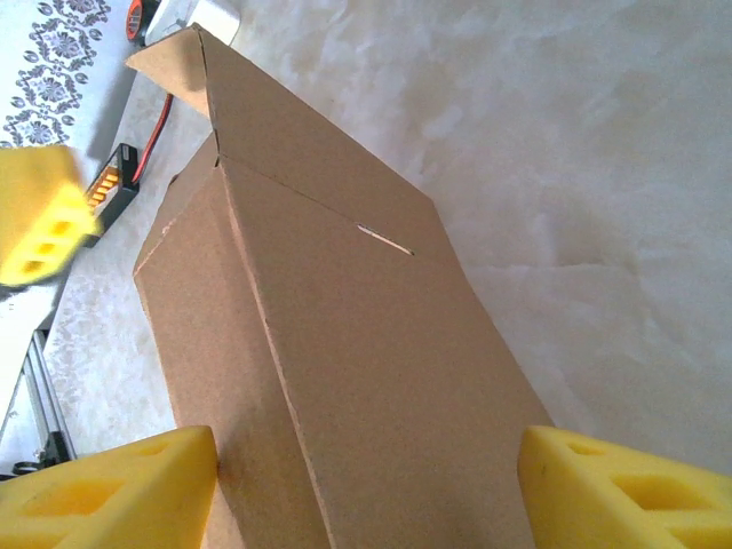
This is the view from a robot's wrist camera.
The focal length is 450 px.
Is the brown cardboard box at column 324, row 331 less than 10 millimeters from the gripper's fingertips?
no
